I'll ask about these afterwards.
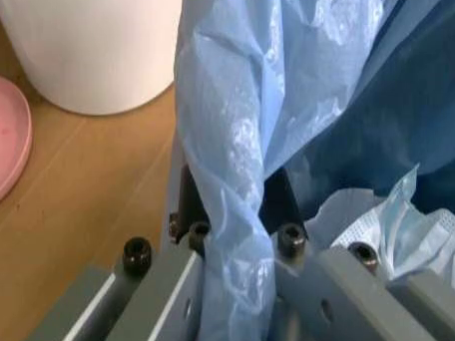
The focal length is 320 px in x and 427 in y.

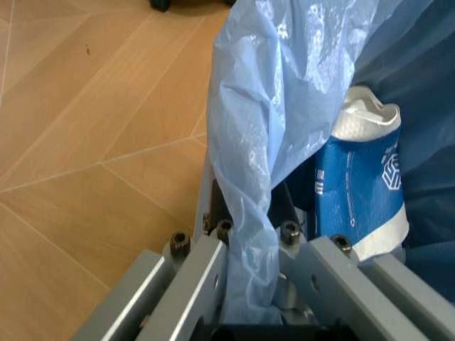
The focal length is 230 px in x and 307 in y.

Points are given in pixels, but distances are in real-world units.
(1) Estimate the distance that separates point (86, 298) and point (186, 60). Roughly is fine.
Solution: Going straight from point (86, 298) to point (186, 60) covers 48 centimeters.
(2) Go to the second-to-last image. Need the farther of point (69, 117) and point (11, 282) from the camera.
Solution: Out of point (69, 117) and point (11, 282), the one further from the camera is point (69, 117).
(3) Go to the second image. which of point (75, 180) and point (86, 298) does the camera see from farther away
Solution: As for point (75, 180) and point (86, 298), the farther away is point (75, 180).
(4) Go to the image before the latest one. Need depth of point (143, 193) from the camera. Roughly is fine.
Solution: Looking through the camera, point (143, 193) is about 52 centimeters away.
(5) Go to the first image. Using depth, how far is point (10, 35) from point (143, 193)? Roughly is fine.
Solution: The actual distance between point (10, 35) and point (143, 193) is close to 28 centimeters.
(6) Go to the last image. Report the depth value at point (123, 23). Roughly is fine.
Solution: Looking through the camera, point (123, 23) is about 67 centimeters away.
